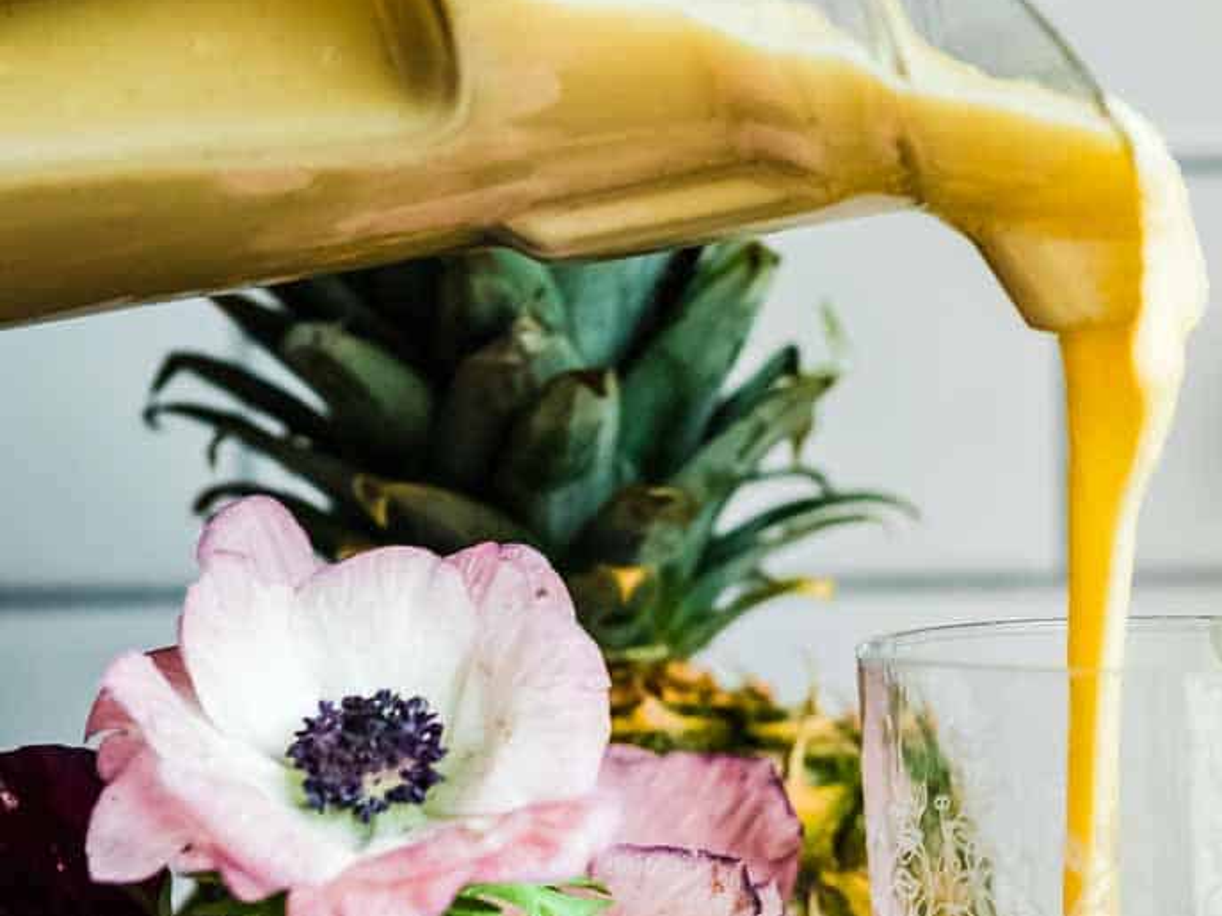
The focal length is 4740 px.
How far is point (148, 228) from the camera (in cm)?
51.5
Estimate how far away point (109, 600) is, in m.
0.72
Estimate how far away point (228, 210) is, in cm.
51.4
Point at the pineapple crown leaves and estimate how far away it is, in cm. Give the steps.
Position in the image: (538, 424)
Edges: (164, 361), (904, 507)
Size in the image = sqrt((904 - 164)**2 + (507 - 361)**2) = 754 px
Actual size ~ 9.8 cm
Depth = focal length * actual size / size in the image = 4740 * 9.8 / 754 = 61.6 cm
